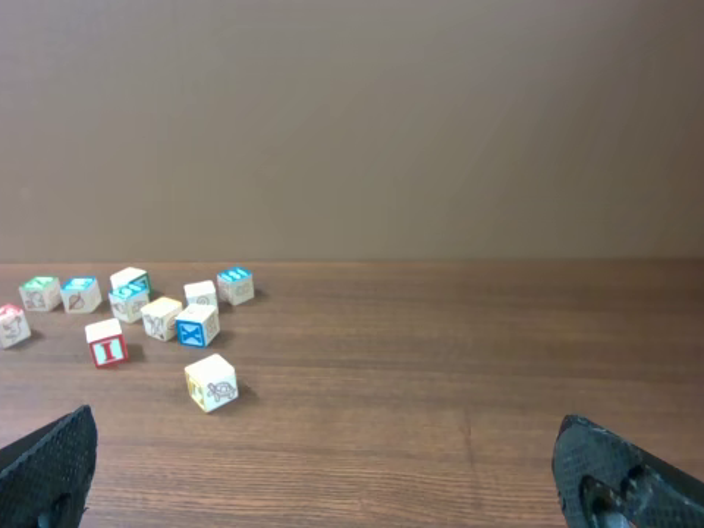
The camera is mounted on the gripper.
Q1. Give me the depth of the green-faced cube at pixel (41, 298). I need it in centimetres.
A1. The camera depth at the green-faced cube at pixel (41, 298) is 53.3 cm.

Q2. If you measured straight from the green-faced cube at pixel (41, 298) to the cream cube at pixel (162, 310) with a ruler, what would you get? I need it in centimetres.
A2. A straight line from the green-faced cube at pixel (41, 298) to the cream cube at pixel (162, 310) would be 16.9 cm long.

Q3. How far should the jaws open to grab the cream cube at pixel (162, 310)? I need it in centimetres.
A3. To fit around the cream cube at pixel (162, 310), the fingers should spread 3.6 cm.

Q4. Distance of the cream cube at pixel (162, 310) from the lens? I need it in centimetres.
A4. The camera is separated from the cream cube at pixel (162, 310) by 47.2 cm.

